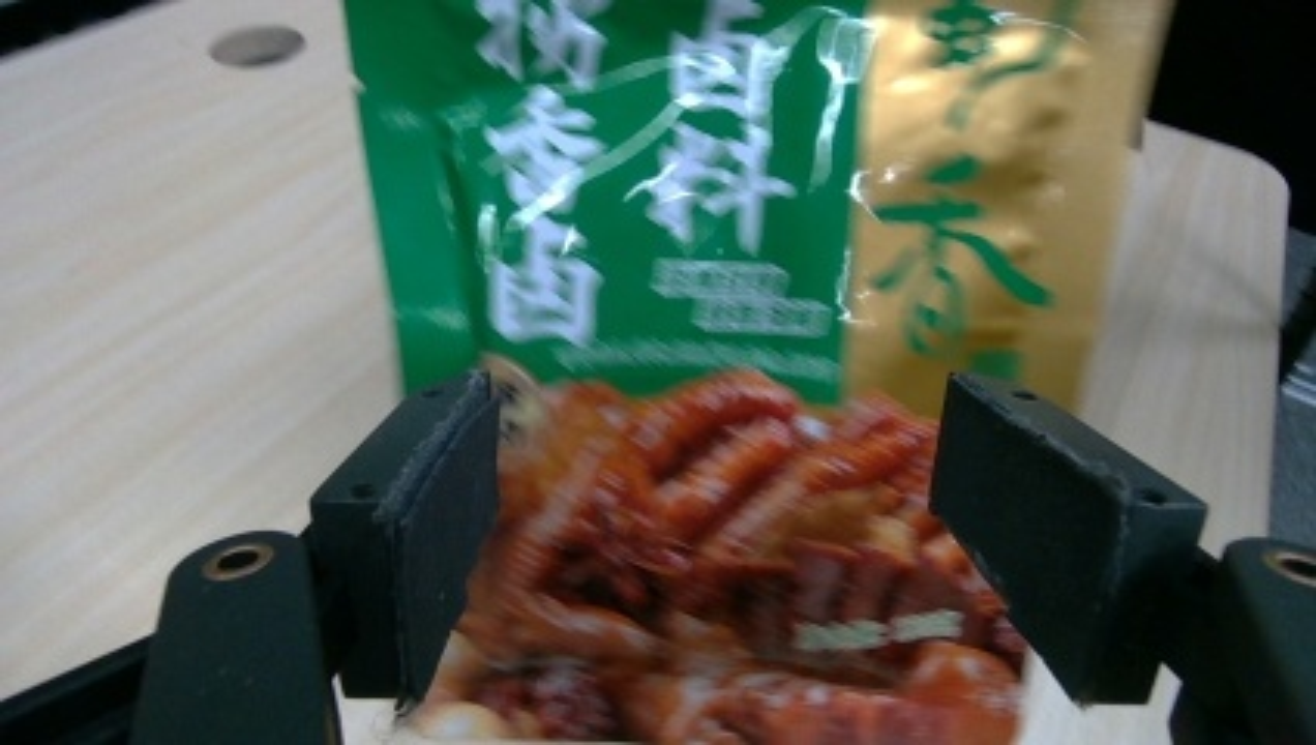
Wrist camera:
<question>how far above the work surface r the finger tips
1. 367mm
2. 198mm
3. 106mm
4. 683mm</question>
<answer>3</answer>
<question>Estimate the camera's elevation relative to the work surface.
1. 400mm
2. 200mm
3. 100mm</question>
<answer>2</answer>
